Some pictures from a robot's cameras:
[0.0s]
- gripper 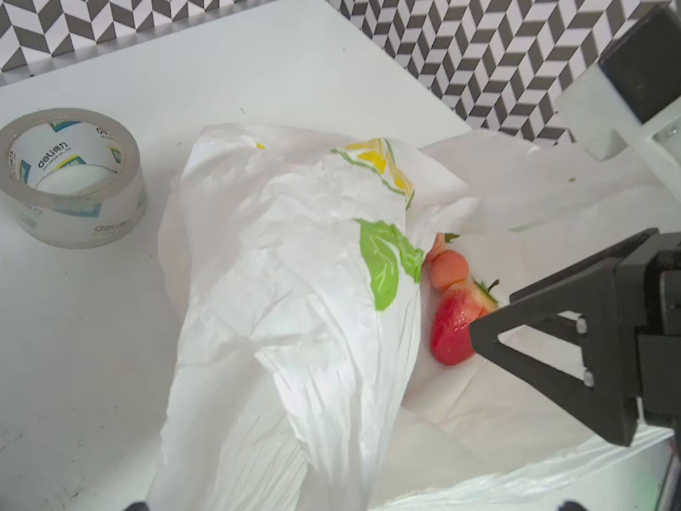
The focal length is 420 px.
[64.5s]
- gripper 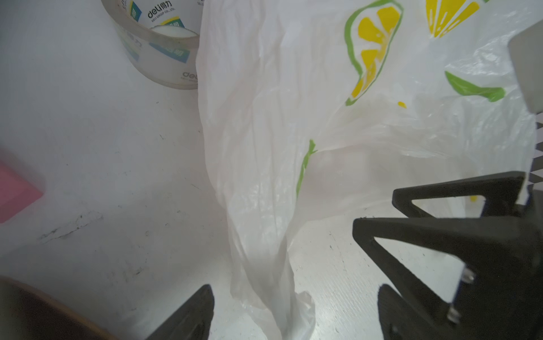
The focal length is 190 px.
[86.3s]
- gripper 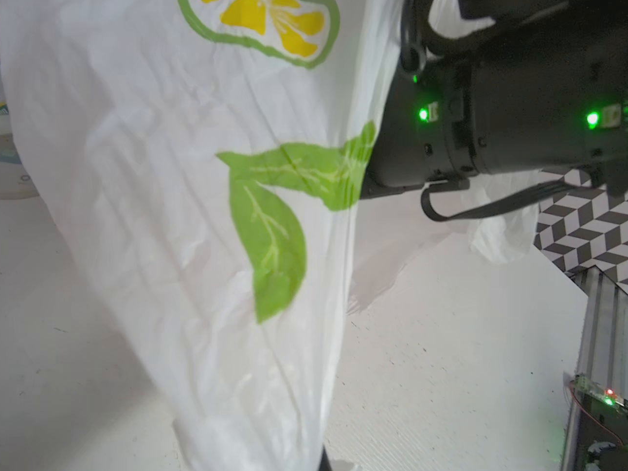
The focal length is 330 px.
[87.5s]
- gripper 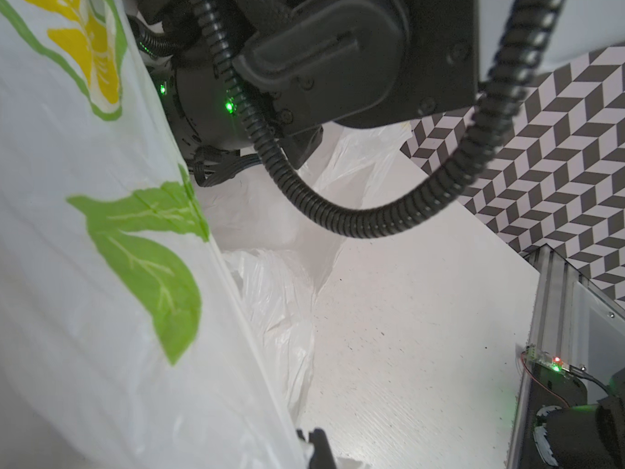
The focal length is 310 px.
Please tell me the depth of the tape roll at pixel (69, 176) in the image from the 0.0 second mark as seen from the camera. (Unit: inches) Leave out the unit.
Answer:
15
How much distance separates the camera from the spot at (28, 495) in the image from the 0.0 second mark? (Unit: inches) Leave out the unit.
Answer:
10
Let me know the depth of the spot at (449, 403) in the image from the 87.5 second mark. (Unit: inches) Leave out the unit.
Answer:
12
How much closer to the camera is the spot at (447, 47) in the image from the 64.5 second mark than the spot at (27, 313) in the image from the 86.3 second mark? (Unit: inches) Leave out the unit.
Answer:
3
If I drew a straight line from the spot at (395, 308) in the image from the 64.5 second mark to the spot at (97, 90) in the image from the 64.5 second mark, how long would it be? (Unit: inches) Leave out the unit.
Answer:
12
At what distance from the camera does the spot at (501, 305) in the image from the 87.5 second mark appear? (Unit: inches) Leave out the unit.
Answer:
17
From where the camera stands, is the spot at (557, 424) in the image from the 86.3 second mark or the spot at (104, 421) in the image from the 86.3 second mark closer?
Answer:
spot at (104, 421) in the image from the 86.3 second mark
